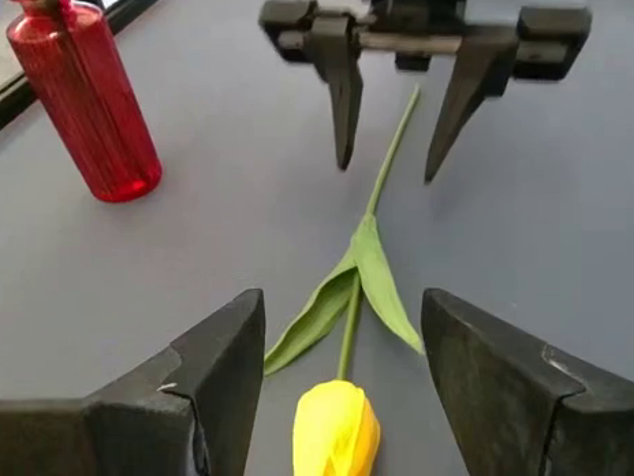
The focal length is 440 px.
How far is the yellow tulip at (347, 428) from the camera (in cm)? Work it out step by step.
Actual size ≈ 3.4 cm
Edge pixels: (294, 428), (379, 428)
Size in the image = 379 − 294 = 85 px
Distance from the camera = focal length × actual size / size in the image = 440 × 3.4 / 85 = 17.6 cm
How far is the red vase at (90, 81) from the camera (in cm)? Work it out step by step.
Actual size ≈ 5.1 cm
Edge pixels: (44, 105), (122, 65)
Size in the image = √((122 − 44)² + (105 − 65)²) = 88 px
Distance from the camera = focal length × actual size / size in the image = 440 × 5.1 / 88 = 25.5 cm
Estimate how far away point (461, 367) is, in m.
0.084
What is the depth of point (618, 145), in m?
0.314
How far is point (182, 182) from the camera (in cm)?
31.7
